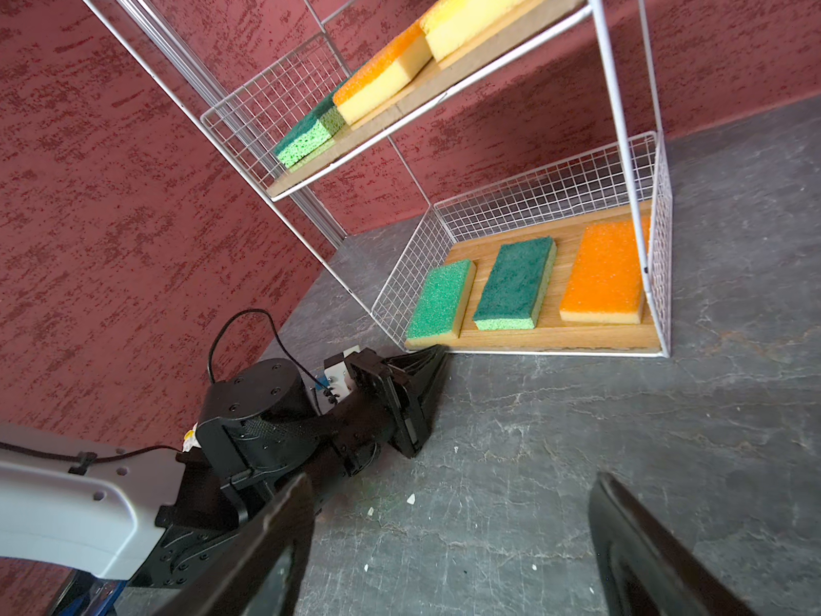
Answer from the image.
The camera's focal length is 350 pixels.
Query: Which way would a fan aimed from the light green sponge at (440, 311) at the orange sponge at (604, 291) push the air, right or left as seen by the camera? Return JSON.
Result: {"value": "right"}
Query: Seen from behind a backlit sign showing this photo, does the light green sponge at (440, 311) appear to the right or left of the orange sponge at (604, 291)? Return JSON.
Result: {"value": "right"}
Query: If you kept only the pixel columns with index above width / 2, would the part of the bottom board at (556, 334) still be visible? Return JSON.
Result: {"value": "yes"}
